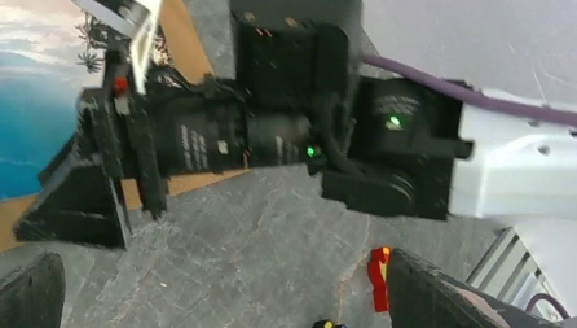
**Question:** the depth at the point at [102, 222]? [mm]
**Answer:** 338 mm

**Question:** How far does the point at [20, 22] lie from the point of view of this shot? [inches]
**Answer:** 18.3 in

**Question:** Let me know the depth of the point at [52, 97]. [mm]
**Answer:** 459 mm

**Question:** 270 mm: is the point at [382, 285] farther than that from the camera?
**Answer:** Yes

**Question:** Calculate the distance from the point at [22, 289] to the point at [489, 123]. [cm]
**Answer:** 27.5 cm

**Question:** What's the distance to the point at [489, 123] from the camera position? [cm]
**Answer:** 32.5 cm

